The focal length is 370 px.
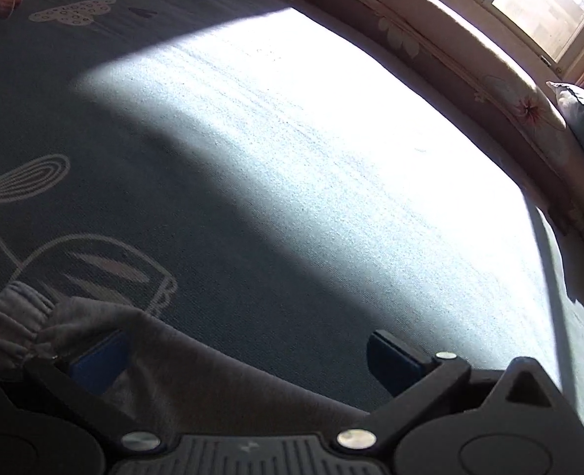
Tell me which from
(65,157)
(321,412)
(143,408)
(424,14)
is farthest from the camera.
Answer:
(424,14)

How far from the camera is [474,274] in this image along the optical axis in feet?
1.097

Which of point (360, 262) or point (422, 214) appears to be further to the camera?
point (422, 214)

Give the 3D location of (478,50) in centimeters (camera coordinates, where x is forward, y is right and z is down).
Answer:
(73.6, 47.2, -45.5)

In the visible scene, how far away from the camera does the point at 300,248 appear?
0.784 feet

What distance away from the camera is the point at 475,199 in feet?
1.494

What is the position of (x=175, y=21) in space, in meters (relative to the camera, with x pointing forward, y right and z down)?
(0.383, -0.137, -0.271)

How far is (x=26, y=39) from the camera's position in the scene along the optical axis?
0.797ft

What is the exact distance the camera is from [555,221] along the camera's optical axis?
69.7 cm

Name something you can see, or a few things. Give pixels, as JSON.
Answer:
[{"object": "elastic leg cuff", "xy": [16, 323]}]

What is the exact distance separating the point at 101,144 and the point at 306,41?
43.3 centimetres

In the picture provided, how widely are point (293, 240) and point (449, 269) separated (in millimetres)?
164

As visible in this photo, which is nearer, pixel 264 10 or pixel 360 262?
pixel 360 262

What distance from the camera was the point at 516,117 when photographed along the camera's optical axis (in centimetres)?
76.4

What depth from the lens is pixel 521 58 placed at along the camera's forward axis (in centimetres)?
178.6

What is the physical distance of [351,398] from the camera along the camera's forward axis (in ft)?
0.617

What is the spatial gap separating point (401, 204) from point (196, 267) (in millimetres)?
218

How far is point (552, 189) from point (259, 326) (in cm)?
94.4
